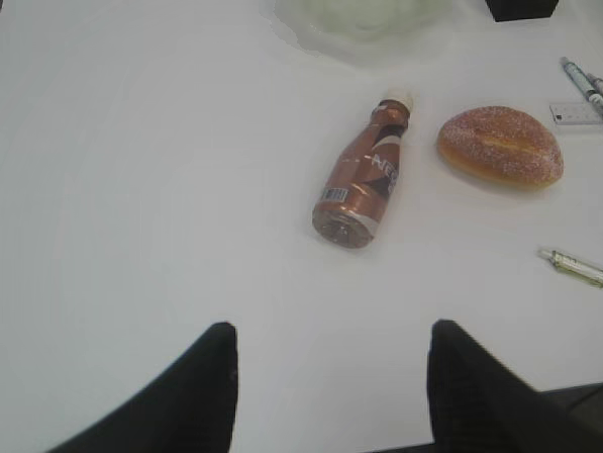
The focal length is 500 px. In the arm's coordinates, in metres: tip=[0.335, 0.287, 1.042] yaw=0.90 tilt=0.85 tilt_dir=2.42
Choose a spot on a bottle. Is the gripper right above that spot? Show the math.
Bottle: pixel (364, 182)
Where the gripper would land: (307, 446)
Offset right in the image ≈ 0.042 m
Offset up in the image ≈ 0.199 m
Image right, in the arm's axes = (cos(yaw), sin(yaw)) = (cos(0.90), sin(0.90)) = (0.622, 0.783)
Image up, in the arm's axes = (-sin(yaw), cos(yaw)) = (-0.783, 0.622)
Move = offset right × image right + offset up × image up = 0.042 × (0.622, 0.783) + 0.199 × (-0.783, 0.622) = (-0.130, 0.157) m
New position = tip + move = (0.335, 0.287) + (-0.130, 0.157) = (0.205, 0.444) m
Distance to move = √((-0.130)² + 0.157²) = 0.204 m
Lined up (within 0.02 m)? 0.204 ≥ 0.02, so no
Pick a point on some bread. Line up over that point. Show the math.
Bread: pixel (502, 147)
Where the gripper would land: (307, 446)
Offset right in the image ≈ 0.166 m
Offset up in the image ≈ 0.241 m
Image right, in the arm's axes = (cos(yaw), sin(yaw)) = (cos(0.90), sin(0.90)) = (0.622, 0.783)
Image up, in the arm's axes = (-sin(yaw), cos(yaw)) = (-0.783, 0.622)
Move = offset right × image right + offset up × image up = 0.166 × (0.622, 0.783) + 0.241 × (-0.783, 0.622) = (-0.085, 0.280) m
New position = tip + move = (0.335, 0.287) + (-0.085, 0.280) = (0.250, 0.567) m
Distance to move = √((-0.085)² + 0.280²) = 0.293 m
Already lined up (within 0.02 m)? 0.293 ≥ 0.02, so no
